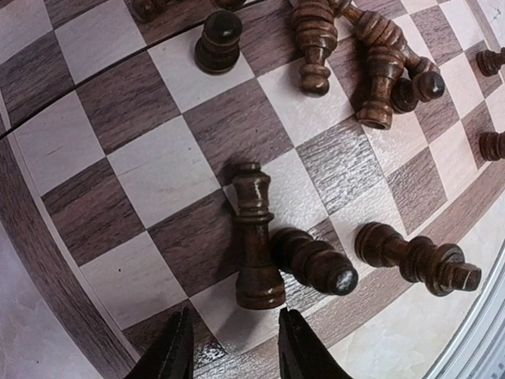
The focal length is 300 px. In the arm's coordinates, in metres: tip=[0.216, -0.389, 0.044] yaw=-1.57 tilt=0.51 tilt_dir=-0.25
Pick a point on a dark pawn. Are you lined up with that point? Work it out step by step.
Dark pawn: at (216, 51)
Spot straight below the gripper: (230, 309)
Error right in the picture ≈ -0.005 m
Error up in the picture ≈ 0.088 m
Picture right, in the arm's axes = (cos(yaw), sin(yaw)) = (cos(-1.57), sin(-1.57)) = (0.001, -1.000)
Picture up, in the arm's axes = (-sin(yaw), cos(yaw)) = (1.000, 0.001)
Move = error right * picture right + error up * picture up = -0.005 * (0.001, -1.000) + 0.088 * (1.000, 0.001) = (0.088, 0.005) m
Goal = tip + move = (0.216, -0.389) + (0.088, 0.005) = (0.304, -0.384) m
Length of the move = sqrt(0.088^2 + 0.005^2) = 0.088 m
Lined up (within 0.02 m)? 0.088 >= 0.02, so no
